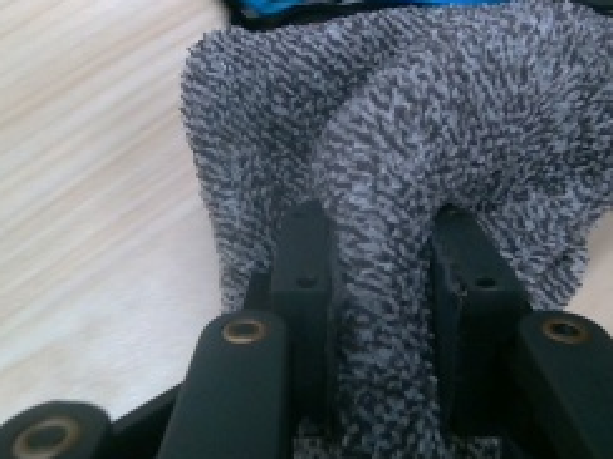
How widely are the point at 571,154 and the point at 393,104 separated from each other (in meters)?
0.033

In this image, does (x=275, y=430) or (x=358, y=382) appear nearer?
(x=275, y=430)

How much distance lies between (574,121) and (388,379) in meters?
0.054

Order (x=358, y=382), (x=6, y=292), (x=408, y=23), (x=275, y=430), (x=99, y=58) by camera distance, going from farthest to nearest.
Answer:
1. (x=99, y=58)
2. (x=6, y=292)
3. (x=408, y=23)
4. (x=358, y=382)
5. (x=275, y=430)

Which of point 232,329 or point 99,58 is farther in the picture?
point 99,58

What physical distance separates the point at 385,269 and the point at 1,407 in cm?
11.5

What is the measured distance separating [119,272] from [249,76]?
8.0 cm

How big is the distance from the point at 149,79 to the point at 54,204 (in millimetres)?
47

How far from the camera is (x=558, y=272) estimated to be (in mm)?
94

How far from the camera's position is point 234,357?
6.3 cm

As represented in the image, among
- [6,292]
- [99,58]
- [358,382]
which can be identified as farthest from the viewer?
[99,58]

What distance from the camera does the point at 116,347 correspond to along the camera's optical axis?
0.476ft

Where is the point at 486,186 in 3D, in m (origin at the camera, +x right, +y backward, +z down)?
(0.029, -0.088, -0.007)

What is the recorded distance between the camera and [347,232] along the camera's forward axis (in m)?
0.079

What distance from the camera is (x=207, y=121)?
96mm

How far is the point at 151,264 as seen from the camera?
0.151m

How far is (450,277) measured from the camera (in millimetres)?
71

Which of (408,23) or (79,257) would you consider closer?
(408,23)

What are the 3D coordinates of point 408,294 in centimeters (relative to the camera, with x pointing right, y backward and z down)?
(1.5, -7.8, 0.9)

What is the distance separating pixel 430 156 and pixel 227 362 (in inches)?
1.69

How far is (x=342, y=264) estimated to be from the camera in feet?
0.260

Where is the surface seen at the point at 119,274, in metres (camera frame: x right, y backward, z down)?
(-0.051, -0.150, 0.012)

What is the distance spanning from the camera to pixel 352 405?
7.6 cm
